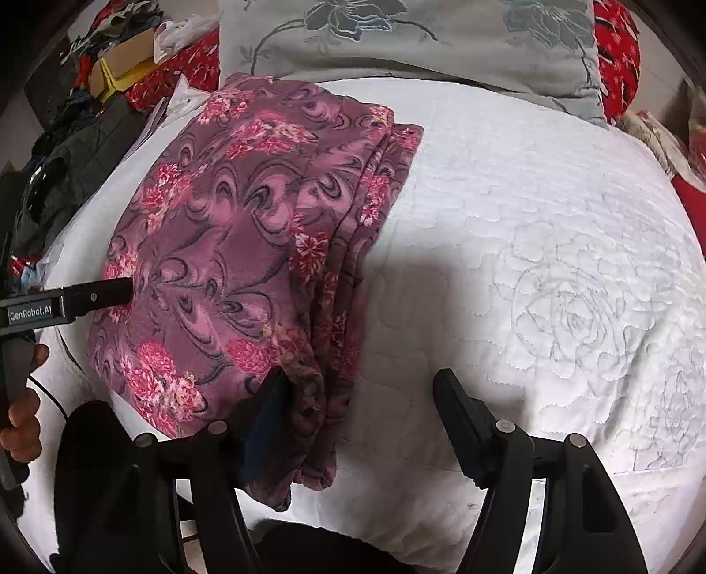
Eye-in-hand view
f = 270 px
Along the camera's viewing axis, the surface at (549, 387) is 10.2 centimetres out.
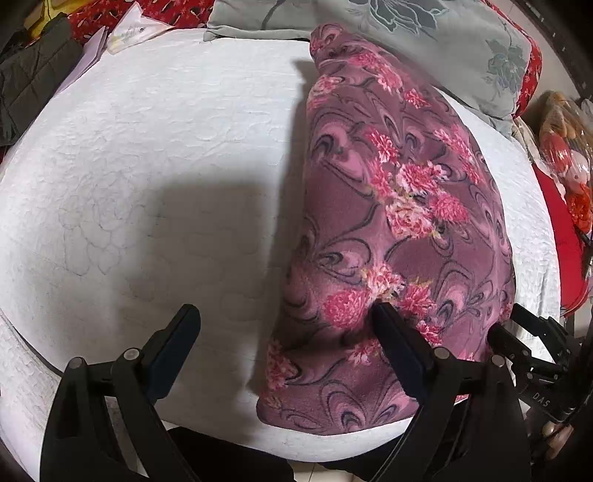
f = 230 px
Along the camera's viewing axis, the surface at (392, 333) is 8.0 centimetres out.
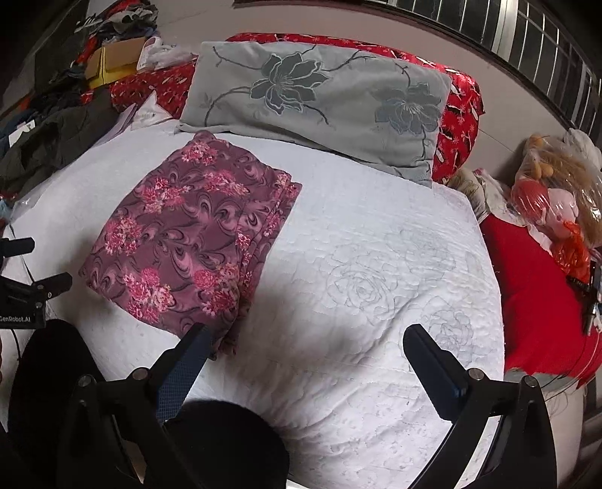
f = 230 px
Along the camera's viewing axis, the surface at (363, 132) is 40.8 centimetres out.
